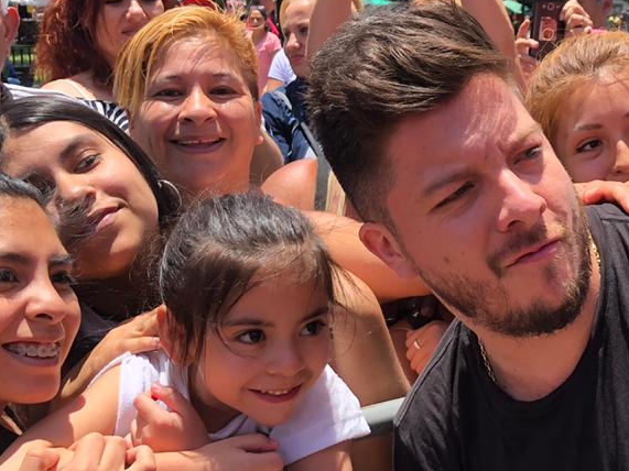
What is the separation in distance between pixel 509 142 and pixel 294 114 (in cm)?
282

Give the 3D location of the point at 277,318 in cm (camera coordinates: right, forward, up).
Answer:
(-6, 185, -14)

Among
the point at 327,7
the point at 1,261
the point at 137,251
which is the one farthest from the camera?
the point at 327,7

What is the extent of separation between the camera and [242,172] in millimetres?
3015

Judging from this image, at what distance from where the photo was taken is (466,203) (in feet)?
5.07

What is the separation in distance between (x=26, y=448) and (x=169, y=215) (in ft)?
3.09

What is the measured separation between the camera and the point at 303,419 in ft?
6.00

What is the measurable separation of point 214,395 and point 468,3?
171 centimetres

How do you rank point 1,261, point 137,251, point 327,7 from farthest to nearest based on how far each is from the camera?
point 327,7
point 137,251
point 1,261

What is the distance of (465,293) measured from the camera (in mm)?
1565

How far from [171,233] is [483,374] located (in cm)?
71

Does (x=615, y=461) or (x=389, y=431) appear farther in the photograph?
(x=389, y=431)

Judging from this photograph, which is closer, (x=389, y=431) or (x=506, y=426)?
(x=506, y=426)

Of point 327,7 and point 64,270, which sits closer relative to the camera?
point 64,270

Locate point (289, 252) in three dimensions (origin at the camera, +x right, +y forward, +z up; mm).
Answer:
(-41, 1886, -29)

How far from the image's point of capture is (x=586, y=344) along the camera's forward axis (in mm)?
1549

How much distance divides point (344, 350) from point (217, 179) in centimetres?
92

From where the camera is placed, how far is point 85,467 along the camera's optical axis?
1558mm

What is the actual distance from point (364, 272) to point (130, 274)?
493 mm

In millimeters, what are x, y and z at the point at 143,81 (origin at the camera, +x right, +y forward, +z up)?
(-450, 2980, 411)

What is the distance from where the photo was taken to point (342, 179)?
5.61 feet

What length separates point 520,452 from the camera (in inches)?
62.8

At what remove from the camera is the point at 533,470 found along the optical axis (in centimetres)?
158
